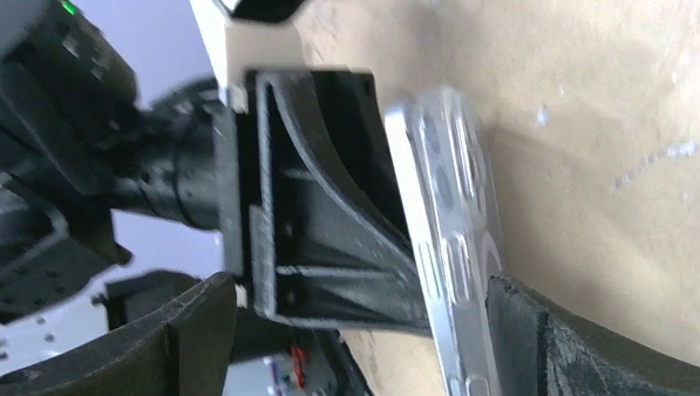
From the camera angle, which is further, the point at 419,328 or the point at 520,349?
the point at 419,328

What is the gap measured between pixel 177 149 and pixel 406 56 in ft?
0.404

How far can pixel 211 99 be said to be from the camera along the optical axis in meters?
0.226

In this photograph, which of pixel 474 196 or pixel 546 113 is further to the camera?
pixel 546 113

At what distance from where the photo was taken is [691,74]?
138mm

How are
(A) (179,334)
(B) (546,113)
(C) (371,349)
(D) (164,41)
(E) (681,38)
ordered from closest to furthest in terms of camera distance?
(A) (179,334), (E) (681,38), (B) (546,113), (C) (371,349), (D) (164,41)

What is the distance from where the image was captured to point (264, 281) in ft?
0.676

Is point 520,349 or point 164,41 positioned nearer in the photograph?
point 520,349

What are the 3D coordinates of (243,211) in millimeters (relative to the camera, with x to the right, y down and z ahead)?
(-42, 6, 204)

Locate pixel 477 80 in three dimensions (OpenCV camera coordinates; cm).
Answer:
(5.4, -5.0, 21.8)

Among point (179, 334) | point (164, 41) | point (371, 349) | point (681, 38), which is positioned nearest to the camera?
point (179, 334)

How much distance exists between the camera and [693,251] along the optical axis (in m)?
0.140

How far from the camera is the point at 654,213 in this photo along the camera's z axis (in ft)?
0.492

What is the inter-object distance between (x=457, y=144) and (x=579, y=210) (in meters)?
0.055

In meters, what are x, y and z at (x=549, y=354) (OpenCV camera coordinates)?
(0.039, 0.030, 0.096)

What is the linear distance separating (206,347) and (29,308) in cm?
19.9

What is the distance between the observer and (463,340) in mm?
148

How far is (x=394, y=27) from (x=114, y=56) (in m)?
0.138

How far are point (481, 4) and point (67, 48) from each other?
0.164 metres

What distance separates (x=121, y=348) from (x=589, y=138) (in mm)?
153

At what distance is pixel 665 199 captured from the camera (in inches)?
5.78

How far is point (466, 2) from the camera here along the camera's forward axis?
0.725ft

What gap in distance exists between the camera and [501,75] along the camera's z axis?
8.08 inches
